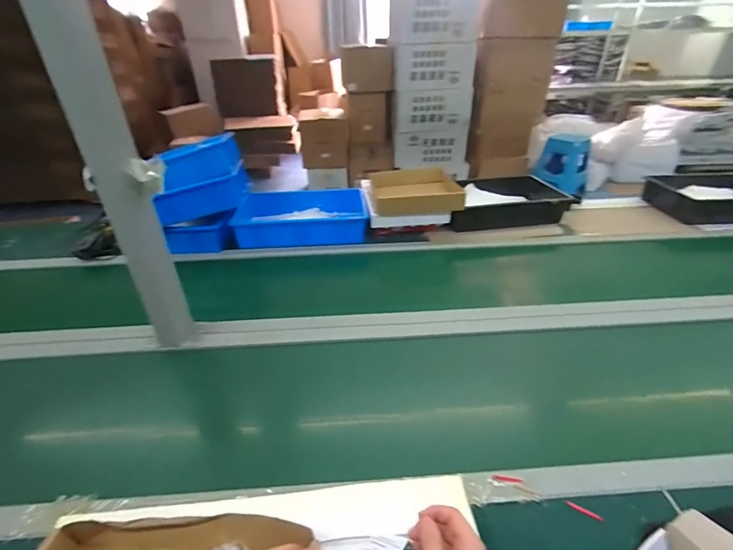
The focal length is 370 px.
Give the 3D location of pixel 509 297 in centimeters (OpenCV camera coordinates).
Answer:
(50.3, 7.9, 131.1)

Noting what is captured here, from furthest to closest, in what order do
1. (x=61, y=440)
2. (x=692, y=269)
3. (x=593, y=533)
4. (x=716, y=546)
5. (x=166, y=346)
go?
(x=692, y=269), (x=61, y=440), (x=166, y=346), (x=593, y=533), (x=716, y=546)

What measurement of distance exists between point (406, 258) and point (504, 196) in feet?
1.910

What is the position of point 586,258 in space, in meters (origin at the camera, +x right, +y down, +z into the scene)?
(0.729, -0.055, 1.234)

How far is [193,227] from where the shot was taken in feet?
3.454

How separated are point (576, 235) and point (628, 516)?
90.6 centimetres

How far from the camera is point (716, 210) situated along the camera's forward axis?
1204 mm

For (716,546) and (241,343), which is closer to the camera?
(716,546)

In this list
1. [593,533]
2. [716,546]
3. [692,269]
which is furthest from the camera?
[692,269]

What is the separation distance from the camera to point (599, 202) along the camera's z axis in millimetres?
1351

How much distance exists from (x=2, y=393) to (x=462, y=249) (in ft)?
4.011

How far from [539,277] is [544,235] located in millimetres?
156

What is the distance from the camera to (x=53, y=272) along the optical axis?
1115 millimetres

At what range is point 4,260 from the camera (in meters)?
1.103

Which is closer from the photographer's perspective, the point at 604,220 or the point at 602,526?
the point at 602,526

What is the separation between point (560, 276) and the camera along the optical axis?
4.182ft

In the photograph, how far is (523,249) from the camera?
1.226 meters

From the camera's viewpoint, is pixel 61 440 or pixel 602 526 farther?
pixel 61 440

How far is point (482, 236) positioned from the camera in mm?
1187

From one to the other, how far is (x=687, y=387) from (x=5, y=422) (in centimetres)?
245.1

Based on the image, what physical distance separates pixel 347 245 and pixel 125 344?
0.619 m

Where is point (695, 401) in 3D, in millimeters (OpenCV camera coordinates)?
(1402, 541, 1583)

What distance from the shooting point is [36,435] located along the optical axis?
944mm
